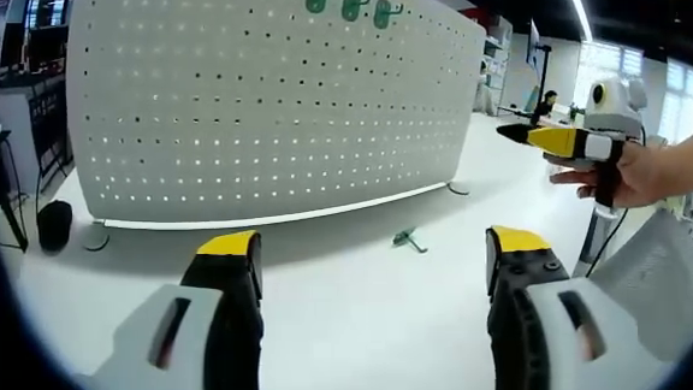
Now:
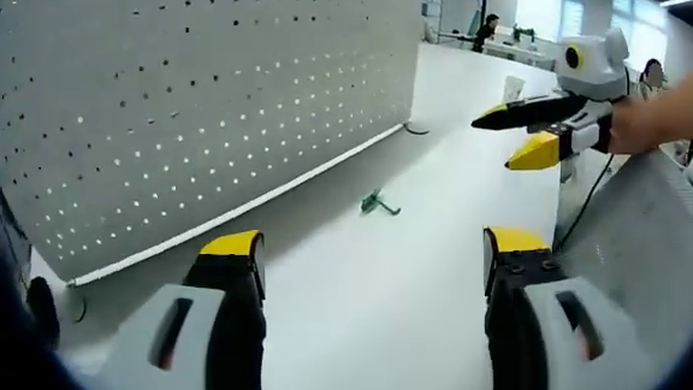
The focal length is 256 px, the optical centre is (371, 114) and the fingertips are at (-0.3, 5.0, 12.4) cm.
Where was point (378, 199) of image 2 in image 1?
[410, 237]
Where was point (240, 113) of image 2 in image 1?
[293, 137]
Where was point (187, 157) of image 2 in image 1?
[238, 159]
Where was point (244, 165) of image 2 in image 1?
[286, 182]
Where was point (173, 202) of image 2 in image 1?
[214, 192]
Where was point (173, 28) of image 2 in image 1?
[254, 51]
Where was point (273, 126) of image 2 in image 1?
[319, 156]
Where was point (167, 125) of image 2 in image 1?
[228, 128]
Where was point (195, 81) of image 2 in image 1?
[263, 99]
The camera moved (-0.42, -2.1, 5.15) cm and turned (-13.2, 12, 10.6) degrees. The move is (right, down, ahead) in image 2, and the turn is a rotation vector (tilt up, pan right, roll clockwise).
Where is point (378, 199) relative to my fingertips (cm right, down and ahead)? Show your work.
Match in image 1: (410, 237)
Lens distortion: too large to triangulate
Depth by eye ≈ 32.8 cm
Right of the camera ≈ 1.0 cm
Down from the camera ≈ 11.3 cm
From the fingertips = (right, down, depth) - fingertips = (1.0, 11.3, 32.8) - (-0.3, 5.0, 12.4) = (1.3, 6.3, 20.4) cm
Between the fingers? no
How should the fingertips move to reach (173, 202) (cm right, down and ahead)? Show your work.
Match in image 1: (214, 192)
Lens distortion: too large to triangulate
Depth by eye ≈ 20.5 cm
Right of the camera ≈ -21.7 cm
Down from the camera ≈ 9.7 cm
From the fingertips = (right, down, depth) - fingertips = (-21.7, 9.7, 20.5) - (-0.3, 5.0, 12.4) = (-21.4, 4.7, 8.1) cm
Between the fingers? no
